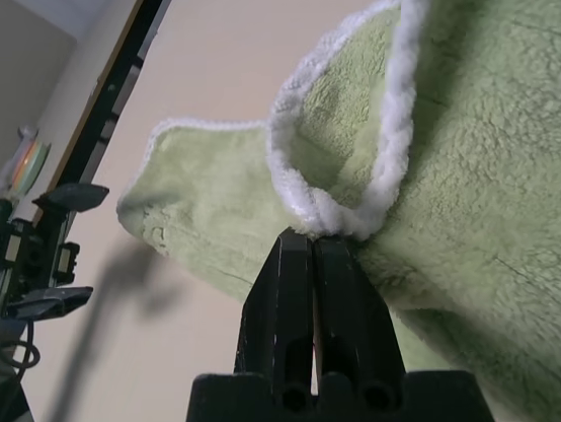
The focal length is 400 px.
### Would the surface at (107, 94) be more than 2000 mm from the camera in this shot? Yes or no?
no

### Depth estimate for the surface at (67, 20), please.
2230 mm, roughly.

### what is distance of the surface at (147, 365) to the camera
It's 322 mm away.

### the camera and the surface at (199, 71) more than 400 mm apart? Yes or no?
yes

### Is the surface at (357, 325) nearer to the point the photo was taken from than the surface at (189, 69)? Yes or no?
yes

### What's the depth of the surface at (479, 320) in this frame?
About 128 mm from the camera.

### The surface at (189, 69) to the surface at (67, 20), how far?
2198 mm or so.

